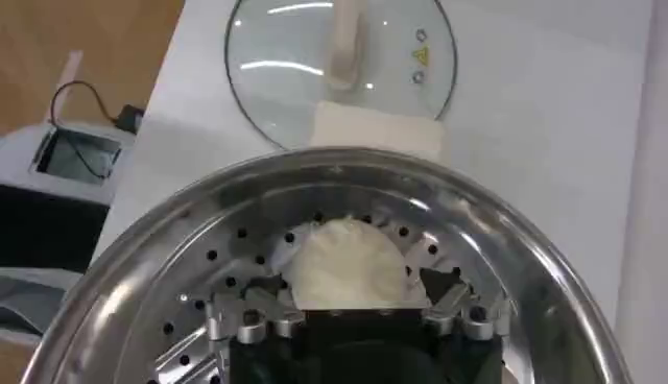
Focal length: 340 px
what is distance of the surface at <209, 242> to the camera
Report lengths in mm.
229
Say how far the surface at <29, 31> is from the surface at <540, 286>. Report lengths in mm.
1651
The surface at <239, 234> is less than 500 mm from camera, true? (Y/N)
Y
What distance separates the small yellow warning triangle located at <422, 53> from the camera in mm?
425
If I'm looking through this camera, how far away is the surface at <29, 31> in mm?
1168
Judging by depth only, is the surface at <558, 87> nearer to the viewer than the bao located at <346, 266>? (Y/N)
N
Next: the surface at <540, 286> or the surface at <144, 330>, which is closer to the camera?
surface at <540, 286>
